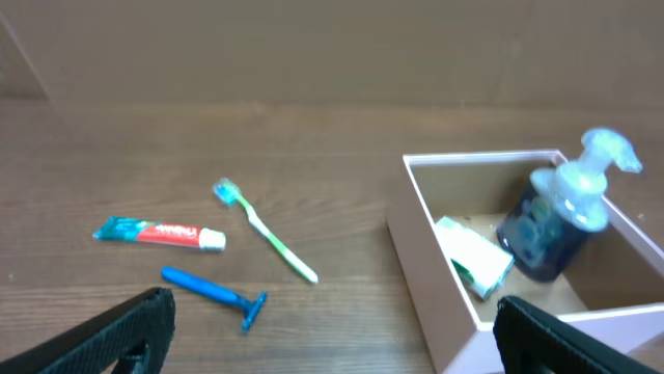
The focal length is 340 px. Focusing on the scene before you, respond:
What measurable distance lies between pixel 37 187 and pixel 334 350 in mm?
434

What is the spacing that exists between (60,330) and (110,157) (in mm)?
264

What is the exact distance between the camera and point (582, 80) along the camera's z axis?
2.098 feet

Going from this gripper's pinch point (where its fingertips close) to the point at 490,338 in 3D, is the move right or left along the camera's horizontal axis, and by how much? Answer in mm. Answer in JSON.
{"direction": "right", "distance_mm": 109}

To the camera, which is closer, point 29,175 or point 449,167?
point 449,167

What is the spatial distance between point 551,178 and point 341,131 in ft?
1.050

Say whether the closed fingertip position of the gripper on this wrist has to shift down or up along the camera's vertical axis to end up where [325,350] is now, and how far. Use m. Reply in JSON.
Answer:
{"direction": "down", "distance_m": 0.114}

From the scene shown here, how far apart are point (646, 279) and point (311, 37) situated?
51.6 centimetres

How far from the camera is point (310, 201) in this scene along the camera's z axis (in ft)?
1.456

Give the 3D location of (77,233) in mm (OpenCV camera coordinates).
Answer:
(-295, 52, 384)

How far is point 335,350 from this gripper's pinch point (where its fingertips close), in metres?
0.238

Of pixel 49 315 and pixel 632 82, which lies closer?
pixel 49 315

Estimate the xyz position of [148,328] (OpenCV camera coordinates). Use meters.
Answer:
(-0.046, 0.035, 0.083)

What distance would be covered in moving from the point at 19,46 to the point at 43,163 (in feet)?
0.694

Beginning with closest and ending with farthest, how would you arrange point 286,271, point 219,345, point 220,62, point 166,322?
point 166,322, point 219,345, point 286,271, point 220,62

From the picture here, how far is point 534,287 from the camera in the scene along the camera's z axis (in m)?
0.361

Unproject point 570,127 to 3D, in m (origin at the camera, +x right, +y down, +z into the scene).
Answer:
(0.426, -0.109, 0.600)

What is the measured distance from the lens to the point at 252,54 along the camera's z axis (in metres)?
0.558

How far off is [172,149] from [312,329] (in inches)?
13.86

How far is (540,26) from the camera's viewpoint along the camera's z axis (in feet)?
1.845

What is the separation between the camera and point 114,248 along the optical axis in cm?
37.2

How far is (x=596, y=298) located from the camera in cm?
34.3

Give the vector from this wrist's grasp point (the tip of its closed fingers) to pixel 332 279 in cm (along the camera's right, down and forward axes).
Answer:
(0.0, 6.4, 26.3)

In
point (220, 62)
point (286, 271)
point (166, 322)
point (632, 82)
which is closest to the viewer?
point (166, 322)

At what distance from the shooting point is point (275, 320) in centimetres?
32.2

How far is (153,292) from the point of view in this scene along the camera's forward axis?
8.7 centimetres
